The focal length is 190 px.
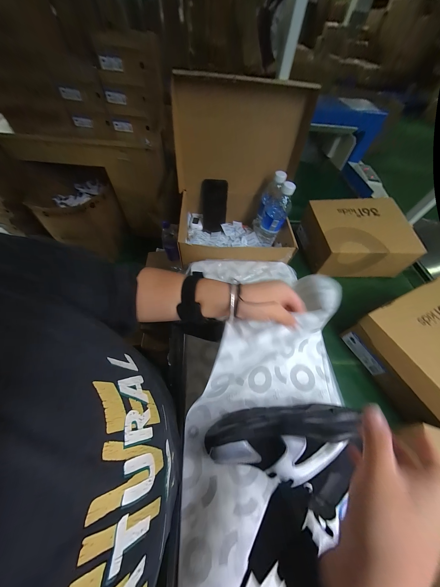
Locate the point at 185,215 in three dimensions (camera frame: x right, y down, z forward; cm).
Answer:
(-12.1, -26.9, 64.2)

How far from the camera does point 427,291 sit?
43.9 centimetres

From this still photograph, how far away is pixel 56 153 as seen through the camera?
916mm

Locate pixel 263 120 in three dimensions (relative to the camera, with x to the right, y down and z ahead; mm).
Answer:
(112, -449, 483)

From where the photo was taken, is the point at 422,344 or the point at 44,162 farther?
the point at 44,162

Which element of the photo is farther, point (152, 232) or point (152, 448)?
point (152, 232)

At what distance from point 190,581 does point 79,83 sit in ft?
4.270

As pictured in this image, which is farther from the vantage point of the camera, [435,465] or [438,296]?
[438,296]

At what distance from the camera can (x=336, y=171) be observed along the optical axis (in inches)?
42.02

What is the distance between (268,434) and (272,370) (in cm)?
13.2

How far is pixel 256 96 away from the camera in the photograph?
400 millimetres

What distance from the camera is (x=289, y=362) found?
0.372 metres

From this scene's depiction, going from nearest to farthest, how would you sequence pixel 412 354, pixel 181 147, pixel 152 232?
pixel 412 354 < pixel 181 147 < pixel 152 232

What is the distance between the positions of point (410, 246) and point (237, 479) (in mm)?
686

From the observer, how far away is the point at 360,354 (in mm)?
461

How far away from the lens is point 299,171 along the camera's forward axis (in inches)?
46.61

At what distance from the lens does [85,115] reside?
833 mm

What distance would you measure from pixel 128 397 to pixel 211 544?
0.845 ft

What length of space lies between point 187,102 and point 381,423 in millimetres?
629

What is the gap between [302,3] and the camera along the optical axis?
0.306 meters

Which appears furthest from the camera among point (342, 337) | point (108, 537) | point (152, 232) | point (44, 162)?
point (152, 232)

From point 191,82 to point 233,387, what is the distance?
579mm

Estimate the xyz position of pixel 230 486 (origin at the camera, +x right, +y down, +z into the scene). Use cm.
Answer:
(1.6, 28.6, 27.6)
